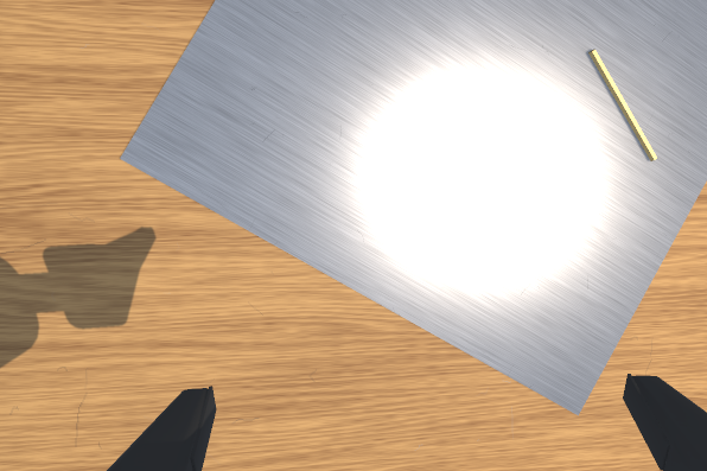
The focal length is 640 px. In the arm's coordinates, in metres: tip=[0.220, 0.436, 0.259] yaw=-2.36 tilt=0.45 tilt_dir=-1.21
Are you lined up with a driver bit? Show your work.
Driver bit: at (623, 104)
Where the gripper would land: (298, 240)
Gap right in the image ≈ 0.186 m
Gap up in the image ≈ 0.066 m
Image right, in the arm's axes = (cos(yaw), sin(yaw)) = (cos(-2.36), sin(-2.36)) = (-0.710, -0.704)
Image up, in the arm's axes = (-sin(yaw), cos(yaw)) = (0.704, -0.710)
Move = gap right × image right + gap up × image up = 0.186 × (-0.710, -0.704) + 0.066 × (0.704, -0.710) = (-0.086, -0.178) m
New position = tip + move = (0.220, 0.436) + (-0.086, -0.178) = (0.134, 0.258) m
Distance to move = √((-0.086)² + (-0.178)²) = 0.198 m
Lined up (within 0.02 m)? 0.198 ≥ 0.02, so no
